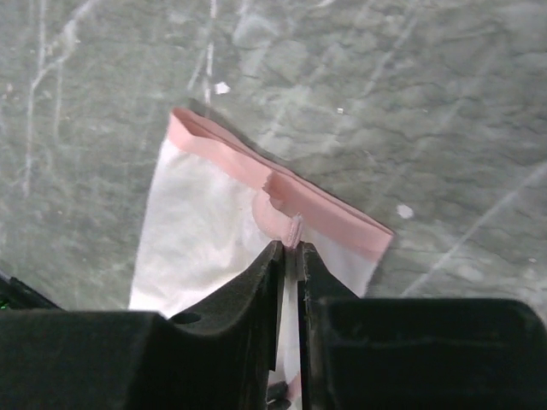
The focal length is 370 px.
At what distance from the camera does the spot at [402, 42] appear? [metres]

0.143 metres

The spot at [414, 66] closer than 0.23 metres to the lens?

yes

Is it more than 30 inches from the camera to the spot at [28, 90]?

no

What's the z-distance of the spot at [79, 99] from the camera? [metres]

0.261 metres

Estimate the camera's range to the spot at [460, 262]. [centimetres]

15.9 centimetres

